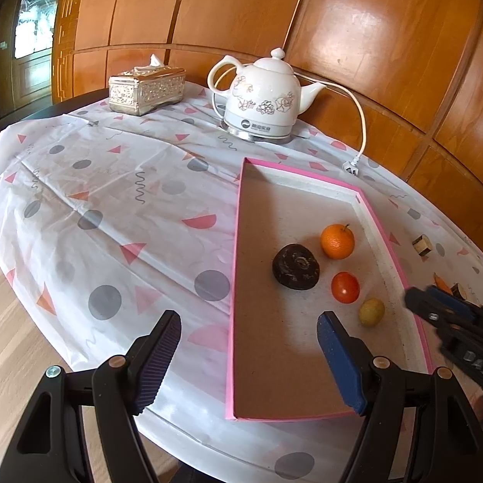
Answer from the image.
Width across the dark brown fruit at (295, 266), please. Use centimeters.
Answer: Roughly 4.3 cm
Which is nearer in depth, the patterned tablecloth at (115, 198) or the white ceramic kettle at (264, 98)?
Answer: The patterned tablecloth
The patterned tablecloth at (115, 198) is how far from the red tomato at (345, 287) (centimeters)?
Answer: Roughly 26.5 cm
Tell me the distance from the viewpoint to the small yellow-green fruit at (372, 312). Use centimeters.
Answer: Roughly 19.4 cm
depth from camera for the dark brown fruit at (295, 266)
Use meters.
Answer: Roughly 0.204 m
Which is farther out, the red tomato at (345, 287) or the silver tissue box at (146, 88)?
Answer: The silver tissue box
